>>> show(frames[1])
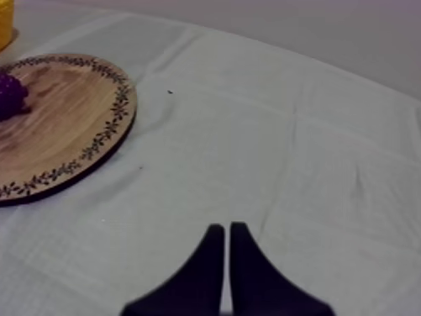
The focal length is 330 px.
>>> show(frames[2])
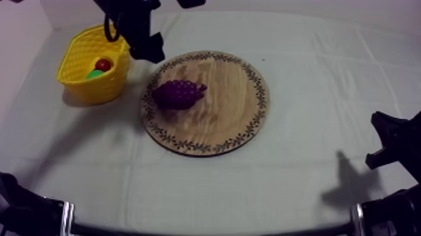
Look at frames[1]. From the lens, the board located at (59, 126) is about 14 inches away.
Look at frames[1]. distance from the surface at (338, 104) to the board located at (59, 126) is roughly 16 inches
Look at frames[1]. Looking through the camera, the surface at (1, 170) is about 12 inches away.
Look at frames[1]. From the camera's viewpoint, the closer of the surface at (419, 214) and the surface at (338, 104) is the surface at (419, 214).
